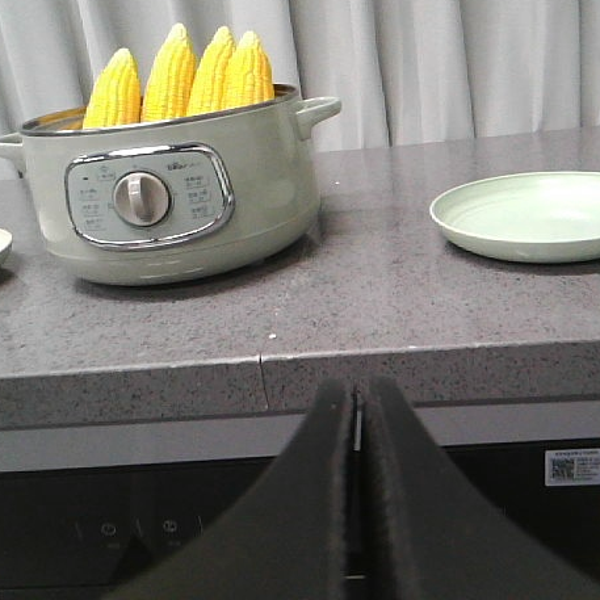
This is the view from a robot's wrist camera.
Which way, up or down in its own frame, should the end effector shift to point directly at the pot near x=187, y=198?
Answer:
The gripper should go down.
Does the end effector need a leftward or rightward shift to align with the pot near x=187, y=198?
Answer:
Left, I think.
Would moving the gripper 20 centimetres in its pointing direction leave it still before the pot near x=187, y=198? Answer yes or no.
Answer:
yes
